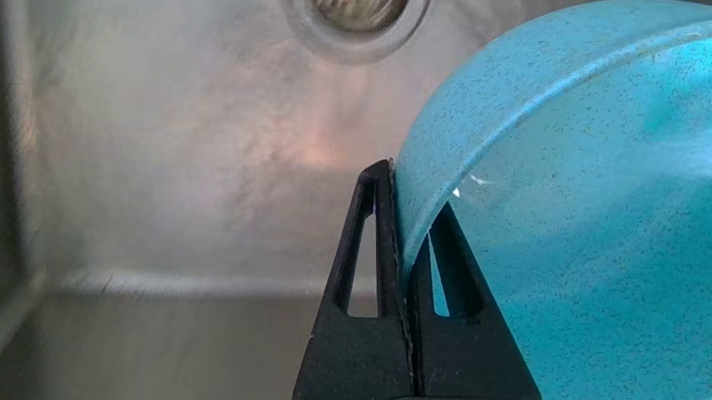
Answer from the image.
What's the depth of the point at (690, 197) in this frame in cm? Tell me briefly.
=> Estimated at 14.2 centimeters.
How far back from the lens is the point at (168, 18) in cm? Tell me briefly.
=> Roughly 32.0 centimeters.
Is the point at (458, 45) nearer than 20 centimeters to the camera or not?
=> no
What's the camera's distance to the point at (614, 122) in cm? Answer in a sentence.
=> I'd estimate 13.9 centimeters.
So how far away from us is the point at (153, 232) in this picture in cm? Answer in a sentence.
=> That's 37.2 centimeters.
